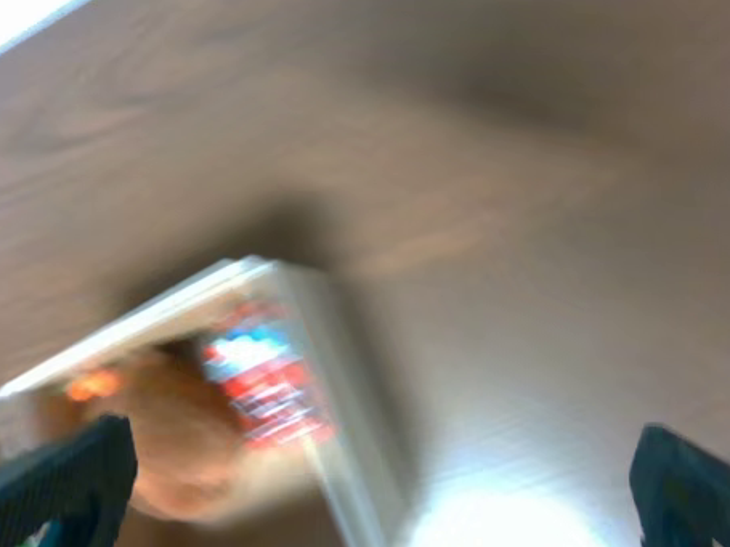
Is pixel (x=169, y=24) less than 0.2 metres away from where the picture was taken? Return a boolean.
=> False
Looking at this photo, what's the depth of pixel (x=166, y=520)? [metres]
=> ~0.395 metres
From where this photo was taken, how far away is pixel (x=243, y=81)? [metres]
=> ~0.411 metres
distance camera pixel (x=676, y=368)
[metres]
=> ~0.311 metres
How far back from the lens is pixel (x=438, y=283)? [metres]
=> ~0.356 metres
